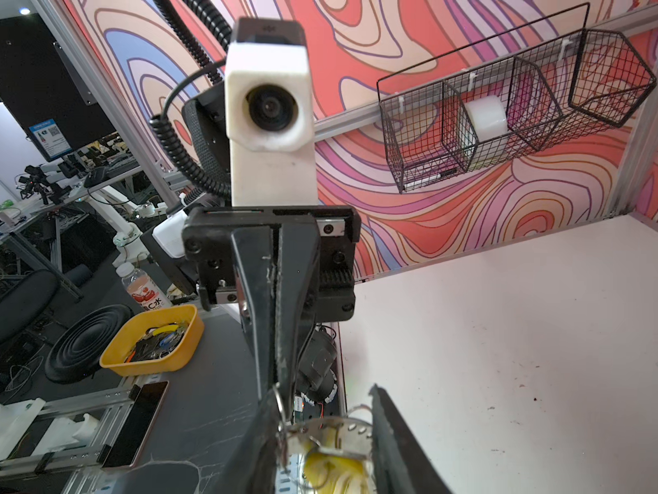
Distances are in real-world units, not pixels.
Going straight from the spot at pixel 79,70 to the spot at pixel 282,137 covers 0.619 m.
The distance of the spot at pixel 529,86 from the spot at pixel 564,381 is about 0.498 m.
The real-world distance between the spot at pixel 527,316 and the spot at pixel 441,18 is approximately 0.539 m.
